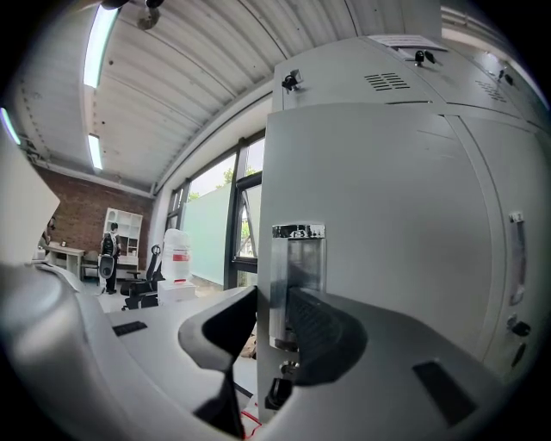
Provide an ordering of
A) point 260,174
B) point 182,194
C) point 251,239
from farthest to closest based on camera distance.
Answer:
point 182,194 > point 251,239 > point 260,174

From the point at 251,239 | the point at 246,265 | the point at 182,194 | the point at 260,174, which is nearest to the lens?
the point at 246,265

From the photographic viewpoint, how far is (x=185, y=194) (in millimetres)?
2237

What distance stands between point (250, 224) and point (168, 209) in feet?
8.75

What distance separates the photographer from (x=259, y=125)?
1.30 meters

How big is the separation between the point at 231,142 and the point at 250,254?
1.46m

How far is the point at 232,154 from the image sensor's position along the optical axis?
1.61m

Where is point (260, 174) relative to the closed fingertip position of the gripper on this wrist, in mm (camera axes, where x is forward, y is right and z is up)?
(1078, -136, 498)

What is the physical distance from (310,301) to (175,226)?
308.5cm

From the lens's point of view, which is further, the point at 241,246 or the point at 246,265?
the point at 241,246

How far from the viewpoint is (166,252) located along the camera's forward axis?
890 mm

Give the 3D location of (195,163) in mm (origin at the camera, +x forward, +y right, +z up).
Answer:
(1873, -1352, 978)

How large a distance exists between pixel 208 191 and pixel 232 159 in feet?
1.94

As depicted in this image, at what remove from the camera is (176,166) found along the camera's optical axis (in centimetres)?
200.2

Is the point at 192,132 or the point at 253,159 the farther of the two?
the point at 192,132

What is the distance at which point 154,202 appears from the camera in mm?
2724

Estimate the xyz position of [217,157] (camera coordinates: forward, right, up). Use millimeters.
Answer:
(1787, -895, 991)

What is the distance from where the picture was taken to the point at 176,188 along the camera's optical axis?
262.2 centimetres

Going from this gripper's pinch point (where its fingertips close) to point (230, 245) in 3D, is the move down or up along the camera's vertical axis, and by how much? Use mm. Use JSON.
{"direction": "down", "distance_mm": 172}

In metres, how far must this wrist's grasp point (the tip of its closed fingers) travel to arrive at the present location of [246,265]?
1.04

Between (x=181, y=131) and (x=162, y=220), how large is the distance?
6.649 feet

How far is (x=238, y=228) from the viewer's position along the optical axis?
127.8 cm

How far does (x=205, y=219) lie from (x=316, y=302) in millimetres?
1917

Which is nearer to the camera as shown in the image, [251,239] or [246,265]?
[246,265]

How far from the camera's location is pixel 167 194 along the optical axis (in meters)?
2.58

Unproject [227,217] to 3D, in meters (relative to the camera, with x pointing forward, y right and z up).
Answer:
(1.268, -0.483, 0.039)
